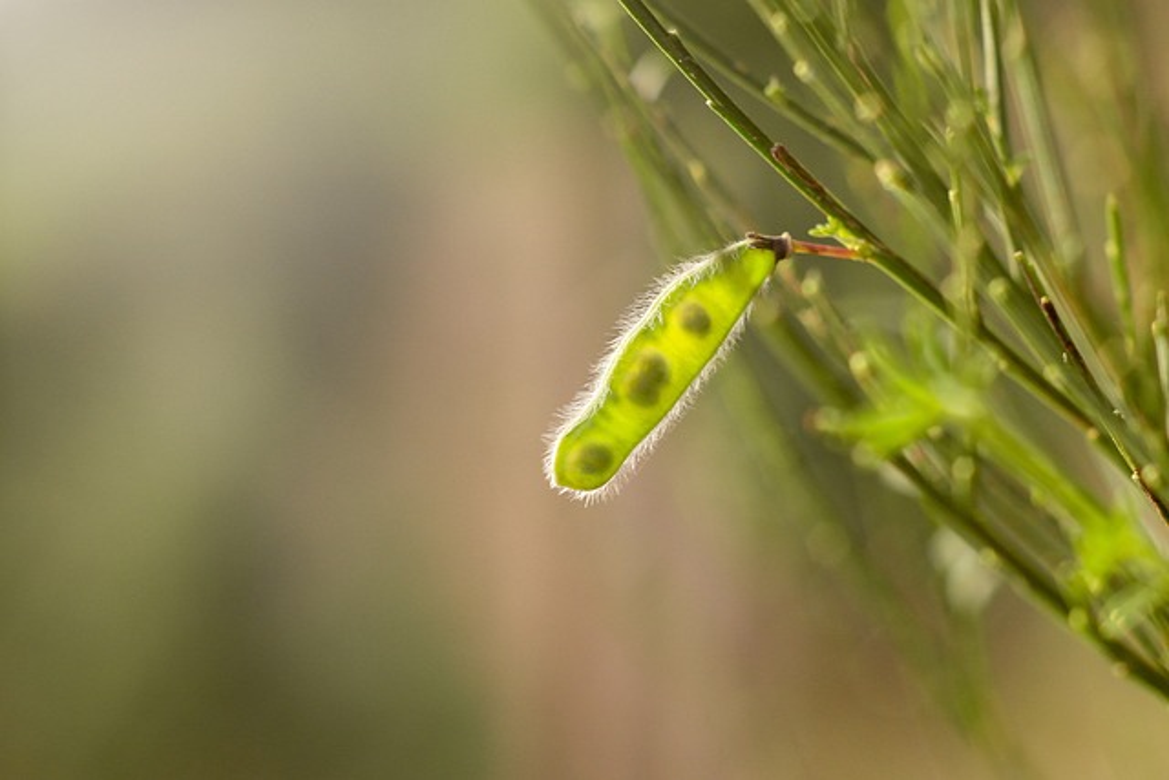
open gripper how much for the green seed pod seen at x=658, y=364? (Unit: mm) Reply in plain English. Just about 9 mm.
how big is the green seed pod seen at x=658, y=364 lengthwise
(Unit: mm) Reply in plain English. Approximately 30 mm.
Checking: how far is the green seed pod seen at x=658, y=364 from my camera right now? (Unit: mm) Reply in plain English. I'd say 163 mm.
